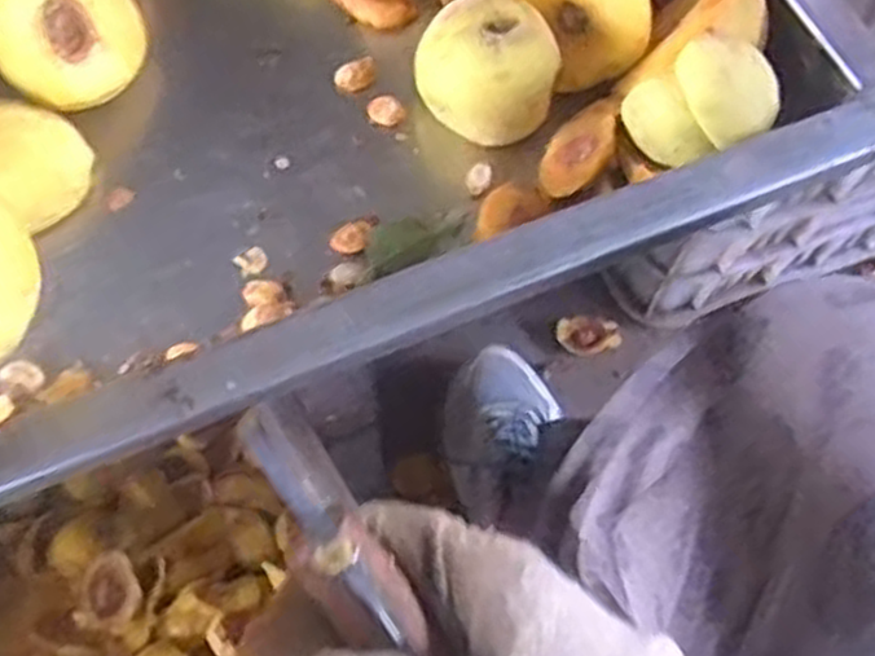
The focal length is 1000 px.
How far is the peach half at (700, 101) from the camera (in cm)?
40.5
